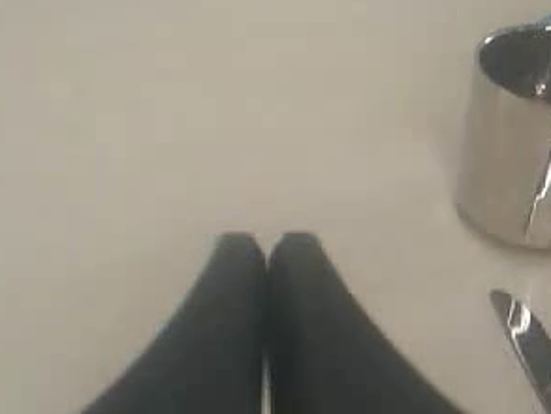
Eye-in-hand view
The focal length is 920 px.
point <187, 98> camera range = 49.2 centimetres
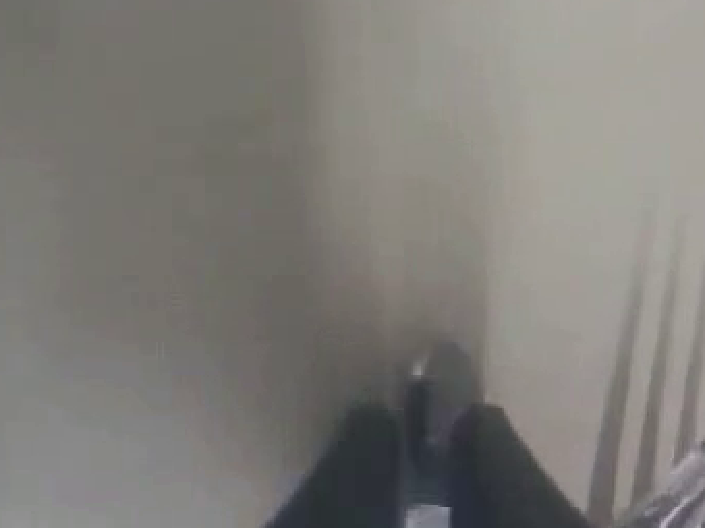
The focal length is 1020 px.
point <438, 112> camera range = 11.5 centimetres
